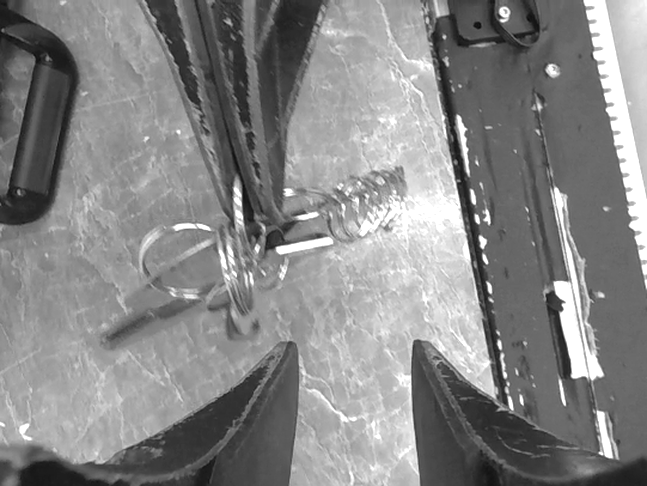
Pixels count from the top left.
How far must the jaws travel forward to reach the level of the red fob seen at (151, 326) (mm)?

131 mm

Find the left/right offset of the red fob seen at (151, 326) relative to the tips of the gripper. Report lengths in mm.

left 144 mm

